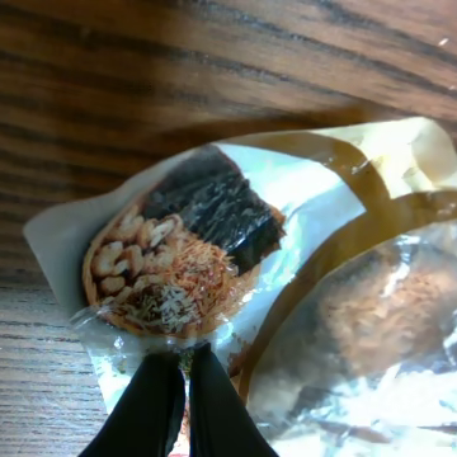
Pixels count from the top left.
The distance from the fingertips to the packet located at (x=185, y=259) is 3.5 cm.
